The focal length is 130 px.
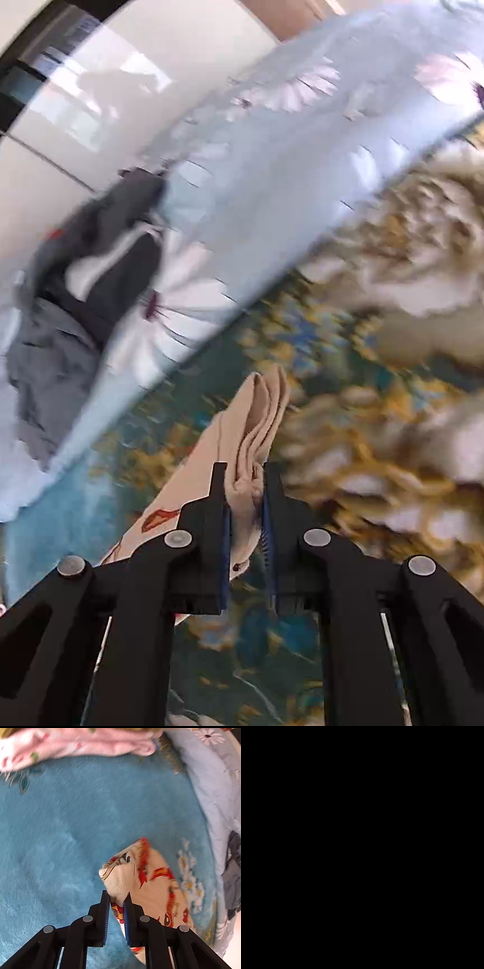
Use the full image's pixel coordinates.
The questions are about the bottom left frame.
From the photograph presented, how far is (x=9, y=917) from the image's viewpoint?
87 mm

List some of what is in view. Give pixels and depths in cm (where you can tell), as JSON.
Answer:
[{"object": "light blue flowered quilt", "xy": [216, 781]}, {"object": "teal plush blanket", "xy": [48, 837], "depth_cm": 12.8}, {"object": "dark grey garment", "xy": [237, 871]}]

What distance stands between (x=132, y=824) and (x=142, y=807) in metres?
0.042

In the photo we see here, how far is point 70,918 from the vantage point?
12.9 cm

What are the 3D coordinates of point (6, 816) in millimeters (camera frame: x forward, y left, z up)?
(99, 126, 40)

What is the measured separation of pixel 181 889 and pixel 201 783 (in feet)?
1.170

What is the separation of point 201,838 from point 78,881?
37.9 cm

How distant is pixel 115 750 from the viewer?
18.4 cm

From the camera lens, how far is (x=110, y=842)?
17.2 centimetres

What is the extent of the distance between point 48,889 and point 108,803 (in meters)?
0.137

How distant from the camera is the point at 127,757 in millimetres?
214

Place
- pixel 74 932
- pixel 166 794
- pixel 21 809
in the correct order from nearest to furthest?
1. pixel 74 932
2. pixel 21 809
3. pixel 166 794

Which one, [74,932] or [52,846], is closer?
[74,932]

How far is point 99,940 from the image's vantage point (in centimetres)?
5.9

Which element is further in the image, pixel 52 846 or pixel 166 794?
pixel 166 794

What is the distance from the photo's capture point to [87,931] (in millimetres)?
63

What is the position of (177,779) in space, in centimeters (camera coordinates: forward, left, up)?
(31.3, -16.7, 20.5)

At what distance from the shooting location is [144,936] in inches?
2.42
